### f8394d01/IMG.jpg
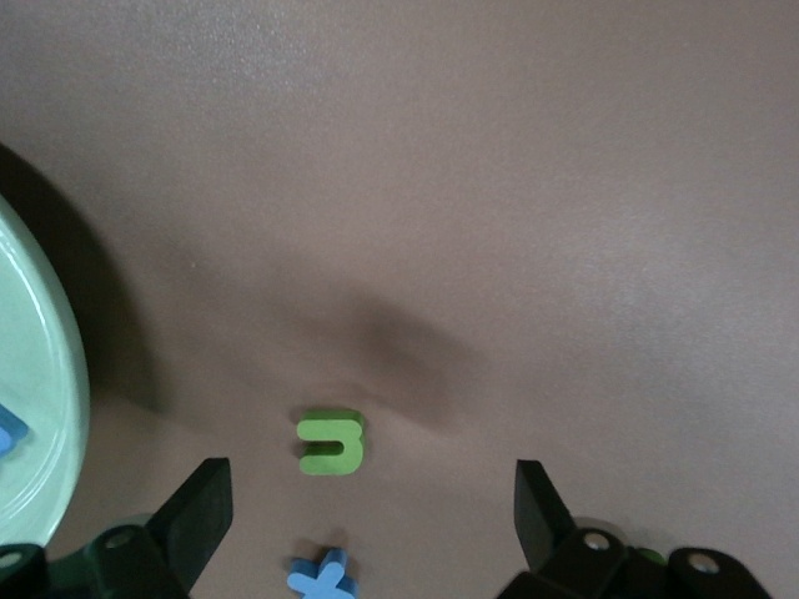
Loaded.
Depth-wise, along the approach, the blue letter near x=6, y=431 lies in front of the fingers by 0.7 cm.
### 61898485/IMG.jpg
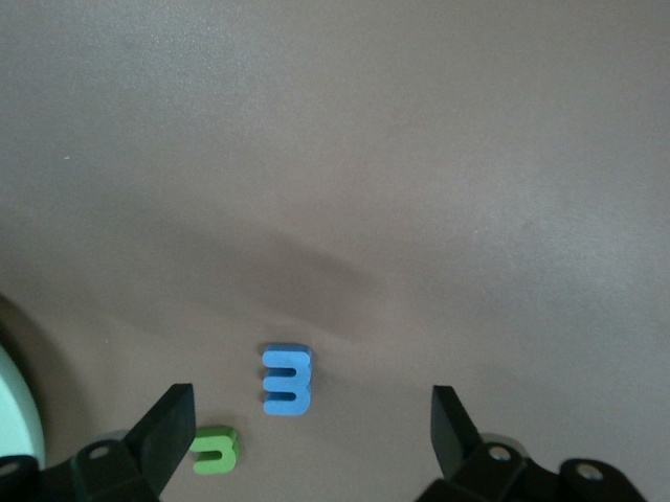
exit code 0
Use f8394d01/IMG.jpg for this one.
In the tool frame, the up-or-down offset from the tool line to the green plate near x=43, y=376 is 3.6 cm up.
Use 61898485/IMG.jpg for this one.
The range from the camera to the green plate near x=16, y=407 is 18.3 cm.
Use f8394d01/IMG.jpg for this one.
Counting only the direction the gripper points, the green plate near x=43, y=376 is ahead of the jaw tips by 1.1 cm.
